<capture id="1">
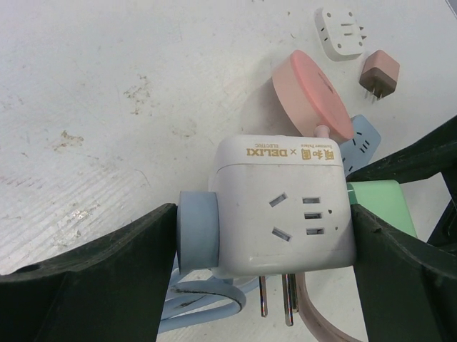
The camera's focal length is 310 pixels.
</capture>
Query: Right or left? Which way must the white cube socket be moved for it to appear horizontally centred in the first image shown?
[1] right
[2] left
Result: 2
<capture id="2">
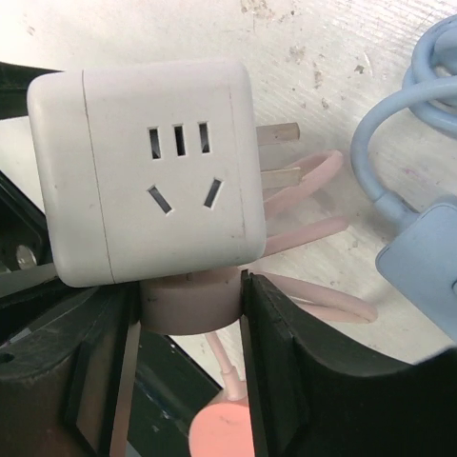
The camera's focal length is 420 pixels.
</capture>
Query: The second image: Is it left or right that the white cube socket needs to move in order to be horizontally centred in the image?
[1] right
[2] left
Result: 1
